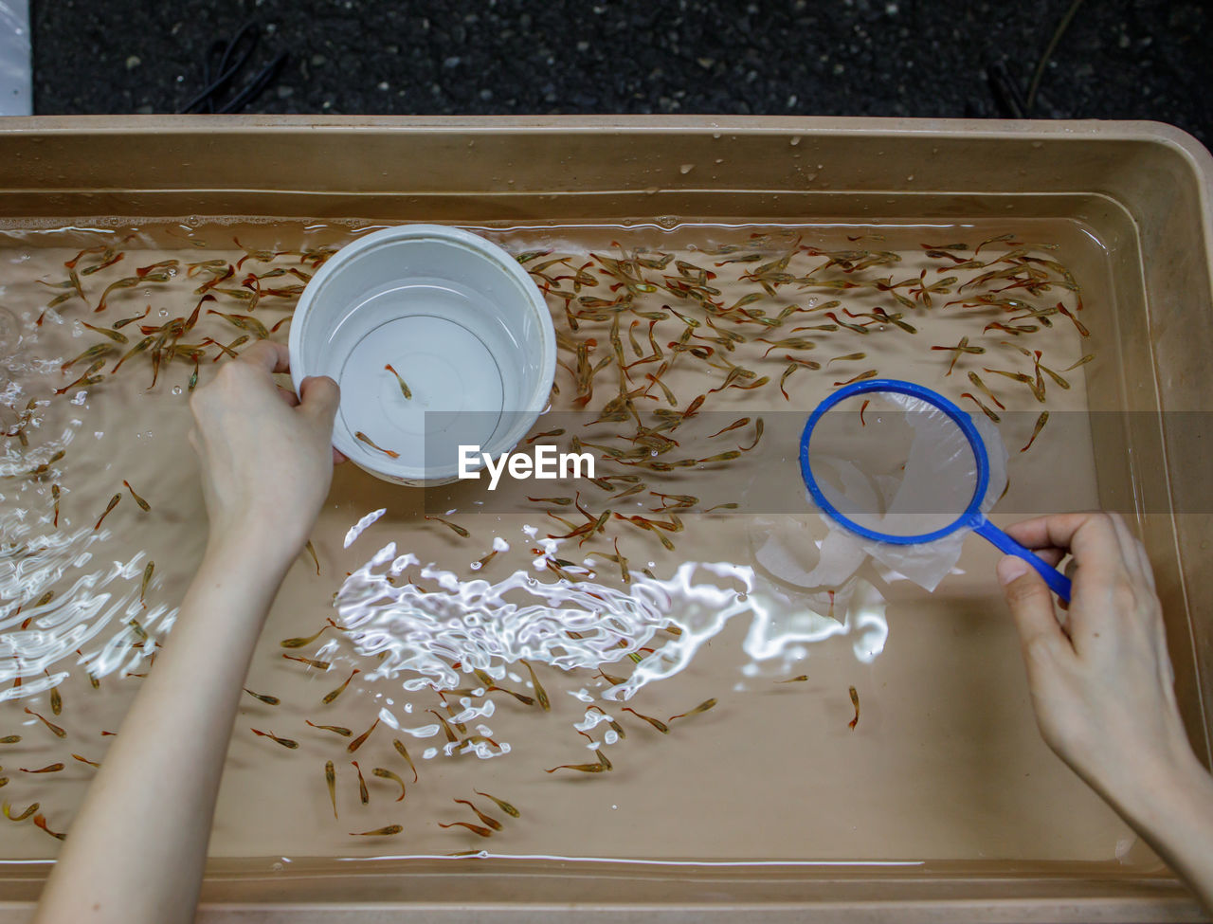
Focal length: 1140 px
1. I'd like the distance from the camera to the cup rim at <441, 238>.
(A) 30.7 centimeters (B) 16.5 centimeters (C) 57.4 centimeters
(C) 57.4 centimeters
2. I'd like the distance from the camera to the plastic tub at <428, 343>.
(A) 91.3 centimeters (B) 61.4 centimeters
(B) 61.4 centimeters
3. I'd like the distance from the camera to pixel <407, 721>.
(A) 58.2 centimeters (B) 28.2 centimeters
(A) 58.2 centimeters
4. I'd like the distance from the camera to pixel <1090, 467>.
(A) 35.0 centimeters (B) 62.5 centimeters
(B) 62.5 centimeters
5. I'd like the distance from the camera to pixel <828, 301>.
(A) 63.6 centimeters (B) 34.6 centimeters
(A) 63.6 centimeters
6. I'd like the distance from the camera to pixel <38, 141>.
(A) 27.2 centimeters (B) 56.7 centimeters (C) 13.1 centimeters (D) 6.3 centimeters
(B) 56.7 centimeters
